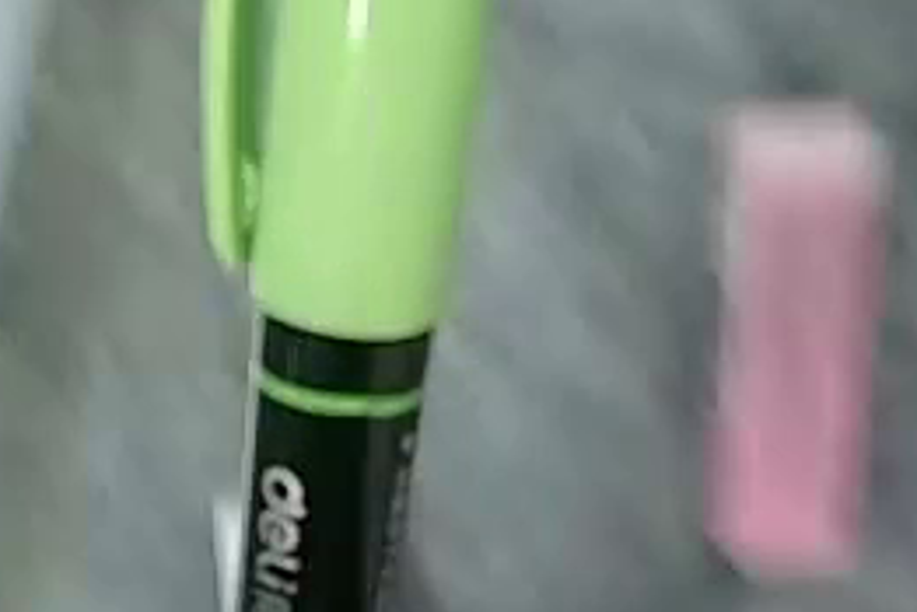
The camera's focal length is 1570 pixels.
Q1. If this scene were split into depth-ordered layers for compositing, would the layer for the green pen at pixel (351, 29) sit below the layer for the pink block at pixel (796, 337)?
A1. No.

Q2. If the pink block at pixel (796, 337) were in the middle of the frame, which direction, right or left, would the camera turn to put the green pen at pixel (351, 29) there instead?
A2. Left.

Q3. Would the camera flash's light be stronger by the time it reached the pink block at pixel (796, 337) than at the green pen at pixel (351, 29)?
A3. No.

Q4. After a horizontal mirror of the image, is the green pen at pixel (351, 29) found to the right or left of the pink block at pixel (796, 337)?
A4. Right.

